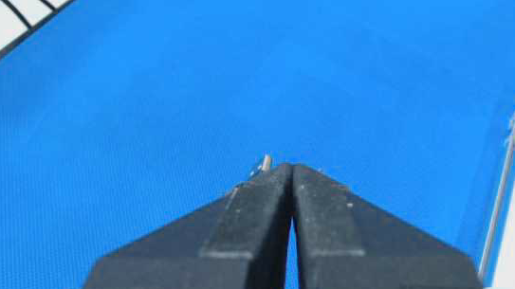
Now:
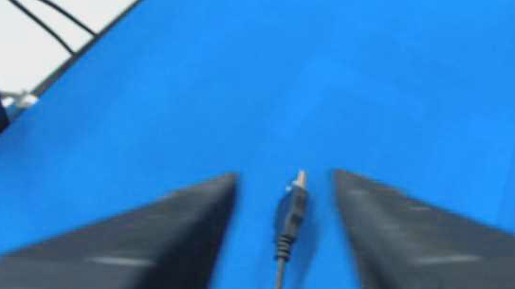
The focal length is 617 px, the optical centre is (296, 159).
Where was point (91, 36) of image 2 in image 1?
[50, 10]
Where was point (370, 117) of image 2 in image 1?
[339, 105]
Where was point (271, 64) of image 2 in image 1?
[239, 47]
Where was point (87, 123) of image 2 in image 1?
[40, 97]
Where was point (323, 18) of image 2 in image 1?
[295, 3]
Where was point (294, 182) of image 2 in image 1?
[258, 166]
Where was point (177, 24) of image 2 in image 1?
[142, 1]
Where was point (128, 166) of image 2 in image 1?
[81, 143]
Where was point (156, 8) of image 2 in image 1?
out of view
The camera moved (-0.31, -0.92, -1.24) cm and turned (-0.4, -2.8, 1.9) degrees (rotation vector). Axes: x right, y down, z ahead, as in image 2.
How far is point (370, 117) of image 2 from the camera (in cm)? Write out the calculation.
In image 1: (339, 105)
Lens distortion: small
Corrected for the turn = (339, 105) rotated by (0.4, 2.8, -1.9) degrees = (368, 98)
Shift in y = 98 - 117 = -19 px
Pixels from centre = 98 - 159 = -61 px
Depth = (focal length * move down - pixels from centre * move ahead) / shift = (617 * (-0.92) - (-61) * (-1.24)) / (-19) = (-567.64 - 75.64) / (-19) = -643.28 / (-19) = 33.9 cm
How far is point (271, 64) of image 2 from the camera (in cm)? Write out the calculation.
In image 1: (239, 47)
Lens distortion: small
Corrected for the turn = (239, 47) rotated by (0.4, 2.8, -1.9) degrees = (265, 44)
Shift in y = 44 - 64 = -20 px
Pixels from centre = 44 - 159 = -115 px
Depth = (focal length * move down - pixels from centre * move ahead) / shift = (617 * (-0.92) - (-115) * (-1.24)) / (-20) = (-567.64 - 142.6) / (-20) = -710.24 / (-20) = 35.5 cm
